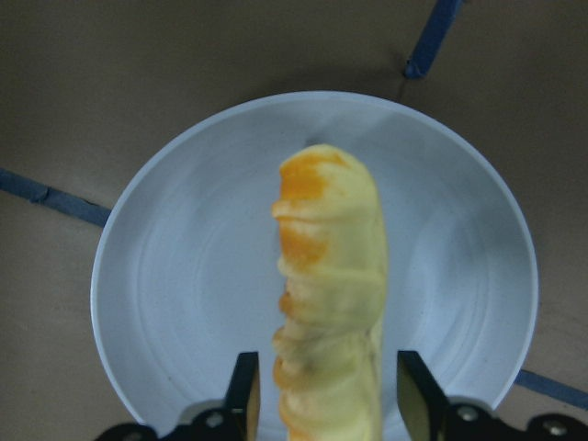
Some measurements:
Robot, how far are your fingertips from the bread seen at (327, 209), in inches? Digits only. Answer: 2.4
